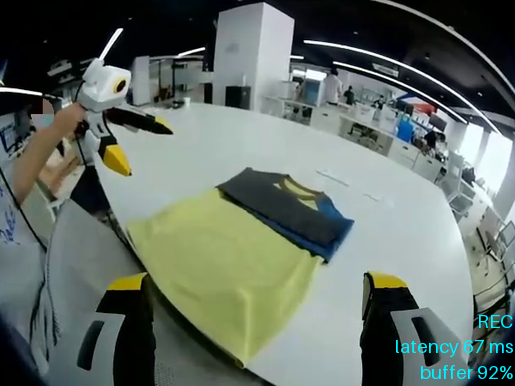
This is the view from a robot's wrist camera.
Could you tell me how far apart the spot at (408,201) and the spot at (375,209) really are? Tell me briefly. 24.1 centimetres or so.
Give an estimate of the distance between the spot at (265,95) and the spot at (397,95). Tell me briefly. ~475.4 centimetres
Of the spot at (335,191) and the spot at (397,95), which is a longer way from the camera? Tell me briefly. Looks like the spot at (397,95).
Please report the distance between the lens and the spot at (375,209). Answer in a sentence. The camera is 46.2 centimetres from the spot at (375,209).
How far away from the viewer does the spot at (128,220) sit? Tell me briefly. Around 34.3 centimetres.
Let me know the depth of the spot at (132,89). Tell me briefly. About 421.9 centimetres from the camera.
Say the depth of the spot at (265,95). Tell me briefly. About 279.5 centimetres from the camera.
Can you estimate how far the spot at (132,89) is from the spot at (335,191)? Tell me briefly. Around 665.7 centimetres.
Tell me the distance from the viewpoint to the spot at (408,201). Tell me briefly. 52.5 centimetres, roughly.
